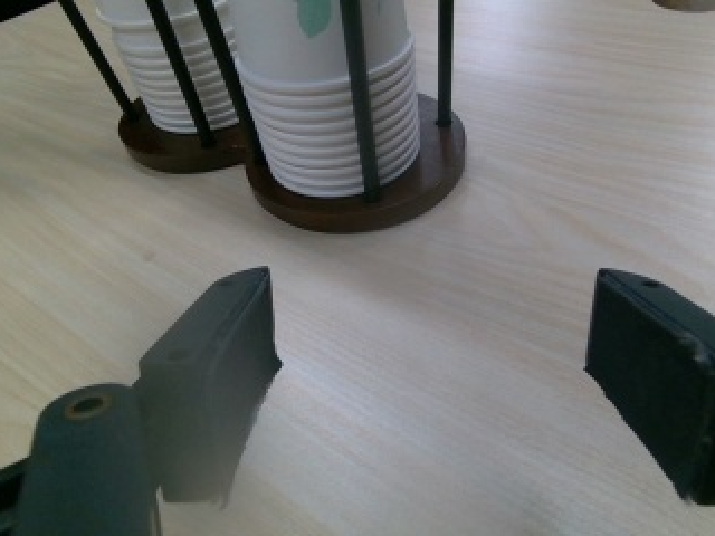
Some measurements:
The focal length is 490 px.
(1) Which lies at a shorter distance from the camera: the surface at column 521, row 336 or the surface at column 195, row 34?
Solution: The surface at column 521, row 336
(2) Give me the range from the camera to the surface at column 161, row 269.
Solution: Around 211 millimetres
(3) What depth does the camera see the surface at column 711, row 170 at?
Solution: Around 204 millimetres
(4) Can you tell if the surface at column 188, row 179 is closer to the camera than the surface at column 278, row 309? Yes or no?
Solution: No
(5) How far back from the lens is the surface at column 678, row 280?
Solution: Around 168 millimetres
